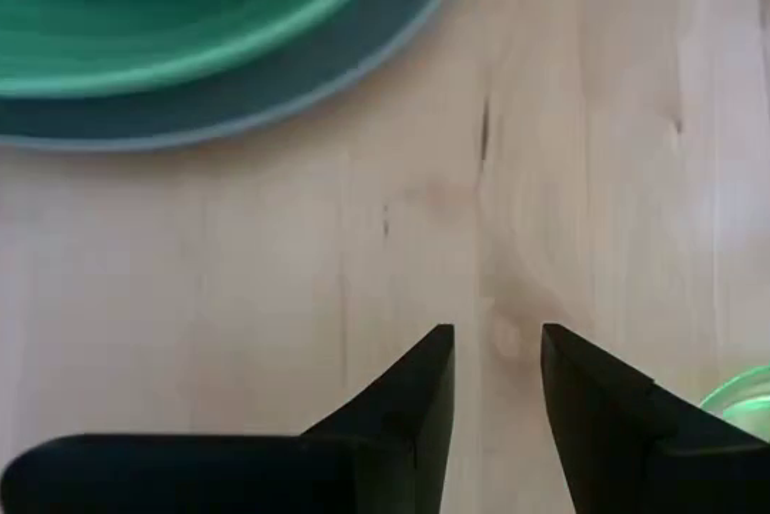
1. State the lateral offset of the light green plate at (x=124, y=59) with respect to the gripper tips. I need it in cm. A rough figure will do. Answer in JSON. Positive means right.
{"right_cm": -10}
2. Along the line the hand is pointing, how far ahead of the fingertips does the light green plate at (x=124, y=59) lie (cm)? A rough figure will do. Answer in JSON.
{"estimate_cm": 5}
